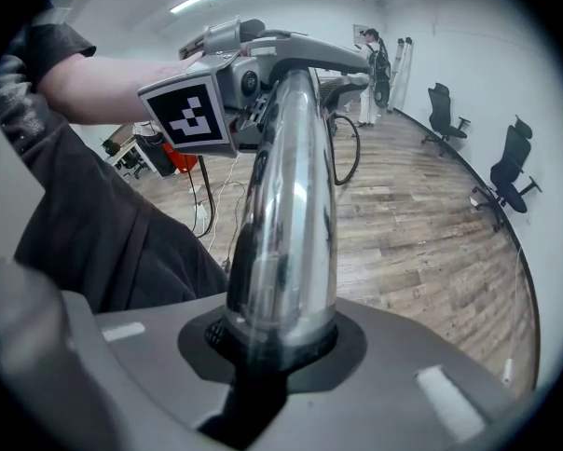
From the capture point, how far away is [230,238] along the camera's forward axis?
1072 millimetres

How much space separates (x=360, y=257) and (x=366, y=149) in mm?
1458

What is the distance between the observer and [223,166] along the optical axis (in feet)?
5.521

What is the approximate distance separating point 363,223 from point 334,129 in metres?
1.583

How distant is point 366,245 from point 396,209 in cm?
48.5

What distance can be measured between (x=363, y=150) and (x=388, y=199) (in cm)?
83.9

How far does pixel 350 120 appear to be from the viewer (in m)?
1.733

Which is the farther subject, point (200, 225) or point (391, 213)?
point (200, 225)

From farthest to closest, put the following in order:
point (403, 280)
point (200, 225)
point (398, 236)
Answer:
point (200, 225)
point (398, 236)
point (403, 280)

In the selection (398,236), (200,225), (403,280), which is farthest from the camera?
(200,225)

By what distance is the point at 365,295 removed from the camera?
0.730m

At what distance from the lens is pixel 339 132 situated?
1.811 metres

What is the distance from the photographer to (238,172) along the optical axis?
1540 mm

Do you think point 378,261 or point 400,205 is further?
point 400,205

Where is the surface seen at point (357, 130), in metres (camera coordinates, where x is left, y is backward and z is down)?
(-1.220, -1.822, -1.487)

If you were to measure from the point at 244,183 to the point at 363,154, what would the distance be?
1.440 meters

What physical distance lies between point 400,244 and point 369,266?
1.049 ft

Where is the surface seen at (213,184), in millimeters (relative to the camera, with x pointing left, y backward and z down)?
(779, -1486, -466)

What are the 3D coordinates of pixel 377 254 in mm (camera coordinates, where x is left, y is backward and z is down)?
(-646, -848, 202)

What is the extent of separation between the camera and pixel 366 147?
5.026 feet

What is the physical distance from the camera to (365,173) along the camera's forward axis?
4.169 ft

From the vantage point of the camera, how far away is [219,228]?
1.137 m
